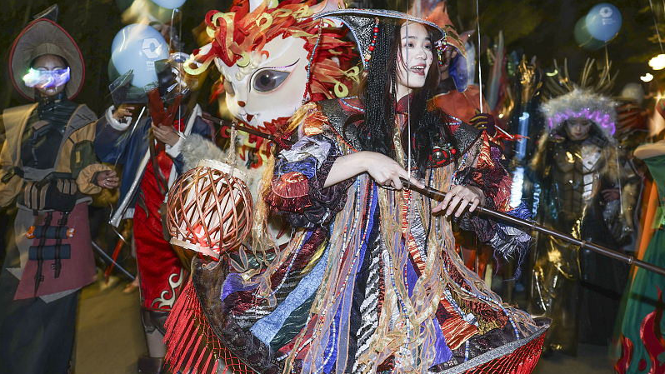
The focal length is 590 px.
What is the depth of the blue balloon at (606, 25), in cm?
343.2
